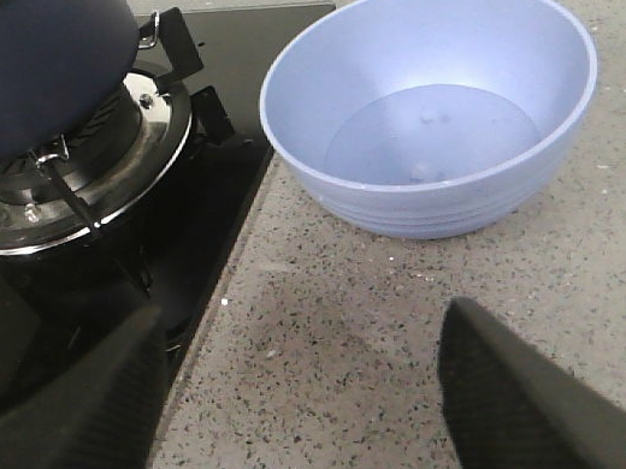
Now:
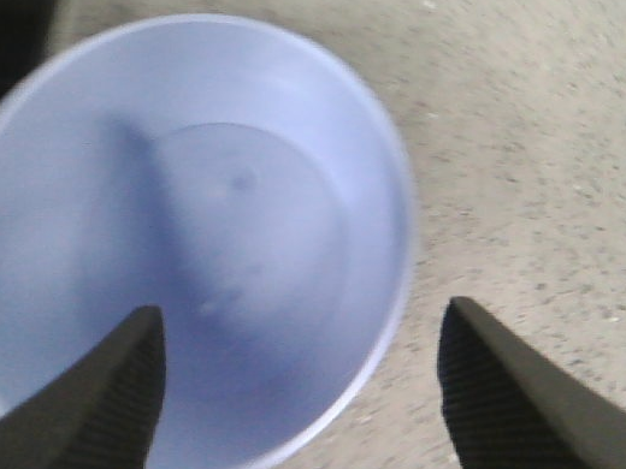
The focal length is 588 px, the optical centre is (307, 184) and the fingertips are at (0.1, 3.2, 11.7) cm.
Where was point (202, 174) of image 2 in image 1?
[410, 111]
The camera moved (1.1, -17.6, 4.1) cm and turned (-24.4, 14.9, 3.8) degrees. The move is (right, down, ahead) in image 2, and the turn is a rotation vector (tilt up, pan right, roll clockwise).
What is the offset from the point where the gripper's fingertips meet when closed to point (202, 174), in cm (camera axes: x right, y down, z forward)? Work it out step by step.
In image 1: (410, 111)
Lens distortion: small
With the camera's turn undone = (410, 111) rotated by (24.4, -14.9, -3.8) degrees = (242, -177)
Parallax in y = -177 - 174 = -351 px
Pixels from centre = -177 - 184 = -361 px
Depth = (focal length * move down - pixels from centre * move ahead) / parallax = (588 * (-17.6) - (-361) * 4.1) / (-351) = (-10348.8 - (-1480.1)) / (-351) = -8868.7 / (-351) = 25.3 cm
Right of the camera = (x - centre x) * depth / focal length = (202 - 307) * 25.3 / 588 = -4.5 cm
Down from the camera = (y - centre y) * depth / focal length = (174 - 184) * 25.3 / 588 = -0.4 cm
From the fingertips = (right, down, depth) - fingertips = (-4.5, -0.4, 25.3) - (0.1, 3.2, 11.7) = (-4.6, -3.6, 13.6) cm
Is that point where the fingertips would close? no
